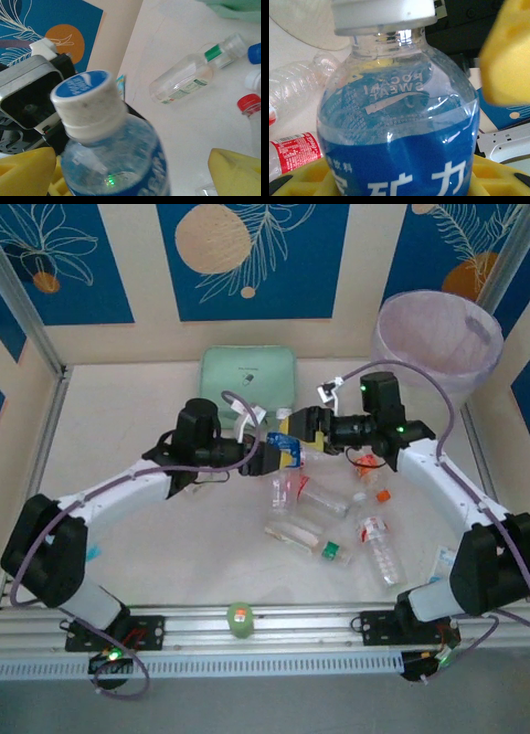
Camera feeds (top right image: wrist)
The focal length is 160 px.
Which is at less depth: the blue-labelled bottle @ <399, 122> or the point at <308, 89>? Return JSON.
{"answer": "blue-labelled bottle @ <399, 122>"}
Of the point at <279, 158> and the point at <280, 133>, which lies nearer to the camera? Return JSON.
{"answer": "point at <279, 158>"}
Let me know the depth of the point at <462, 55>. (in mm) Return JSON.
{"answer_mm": 127}
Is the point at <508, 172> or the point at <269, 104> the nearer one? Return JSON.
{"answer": "point at <508, 172>"}
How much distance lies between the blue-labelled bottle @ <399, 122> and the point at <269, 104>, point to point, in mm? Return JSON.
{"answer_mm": 228}
